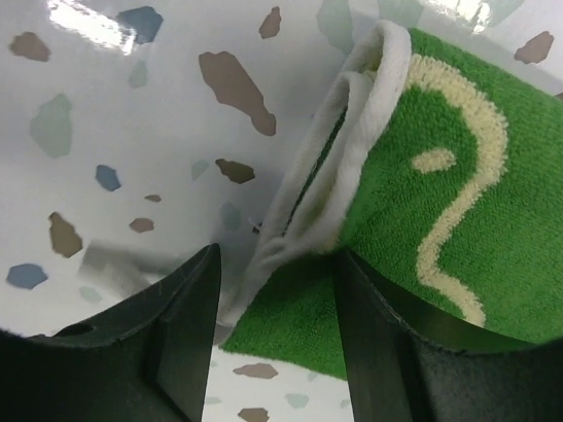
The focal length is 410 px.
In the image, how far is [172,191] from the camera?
0.136m

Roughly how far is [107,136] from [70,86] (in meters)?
0.017

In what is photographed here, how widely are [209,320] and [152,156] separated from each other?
54 millimetres

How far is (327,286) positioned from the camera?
0.145 m

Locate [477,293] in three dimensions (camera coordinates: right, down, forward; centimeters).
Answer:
(7.3, 3.1, 15.0)

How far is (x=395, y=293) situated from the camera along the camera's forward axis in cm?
9.7

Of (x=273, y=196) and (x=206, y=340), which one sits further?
(x=273, y=196)

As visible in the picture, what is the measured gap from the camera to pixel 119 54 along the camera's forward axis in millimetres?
111

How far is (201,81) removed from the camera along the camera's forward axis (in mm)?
117

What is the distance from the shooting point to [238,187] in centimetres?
13.7

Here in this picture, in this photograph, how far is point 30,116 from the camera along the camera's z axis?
0.119 meters

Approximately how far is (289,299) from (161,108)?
7.7 cm

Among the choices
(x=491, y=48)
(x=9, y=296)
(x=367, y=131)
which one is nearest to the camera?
(x=367, y=131)

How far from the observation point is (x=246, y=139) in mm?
128

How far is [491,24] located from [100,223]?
13.9 cm

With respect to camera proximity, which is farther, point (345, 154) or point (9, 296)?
point (9, 296)

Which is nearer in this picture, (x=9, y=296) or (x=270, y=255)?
(x=270, y=255)

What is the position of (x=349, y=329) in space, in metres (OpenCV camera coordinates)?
(0.019, 0.034, 0.116)

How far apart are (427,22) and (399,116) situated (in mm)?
32

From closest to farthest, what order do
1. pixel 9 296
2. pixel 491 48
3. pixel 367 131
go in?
pixel 367 131
pixel 491 48
pixel 9 296

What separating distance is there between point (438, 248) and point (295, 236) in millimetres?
50

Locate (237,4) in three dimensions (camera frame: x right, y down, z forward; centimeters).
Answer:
(-1.2, -5.5, 10.6)

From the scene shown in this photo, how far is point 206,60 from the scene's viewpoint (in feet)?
0.373
